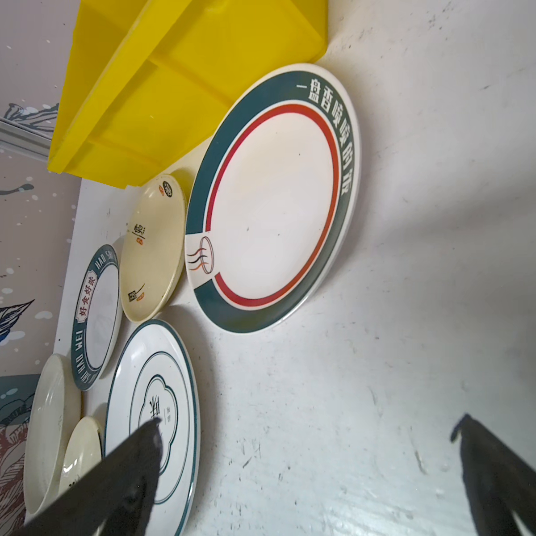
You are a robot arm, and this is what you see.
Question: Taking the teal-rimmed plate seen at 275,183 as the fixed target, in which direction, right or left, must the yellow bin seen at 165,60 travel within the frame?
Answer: right

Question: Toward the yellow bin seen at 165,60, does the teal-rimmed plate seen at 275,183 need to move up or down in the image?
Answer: up

